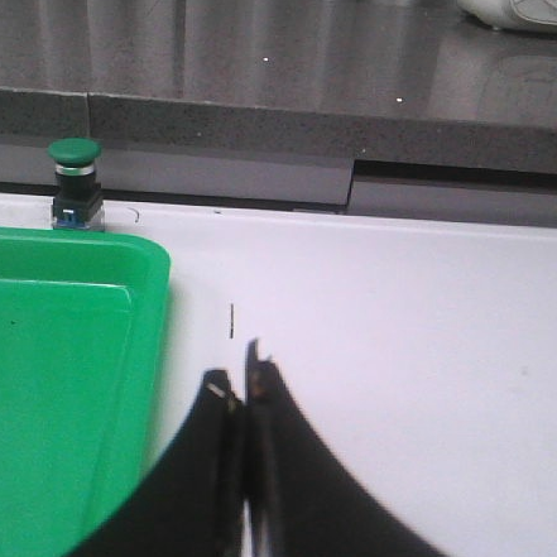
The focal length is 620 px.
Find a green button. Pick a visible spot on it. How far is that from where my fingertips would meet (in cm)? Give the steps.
Where the fingertips would meet: pixel (247, 415), depth: about 11.7 cm
Green button: pixel (76, 152), depth: about 44.7 cm
Ahead = object depth - fingertip depth = 44.7 - 11.7 = 33.0 cm
Right of the fingertips: about -11.4 cm
Down from the fingertips: about -9.8 cm
Distance = sqrt(ahead^2 + right^2 + down^2) = sqrt(33.0^2 + (-11.4)^2 + (-9.8)^2) = 36.3 cm
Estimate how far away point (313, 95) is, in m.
0.552
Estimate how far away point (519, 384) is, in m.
0.375
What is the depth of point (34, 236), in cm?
42.4
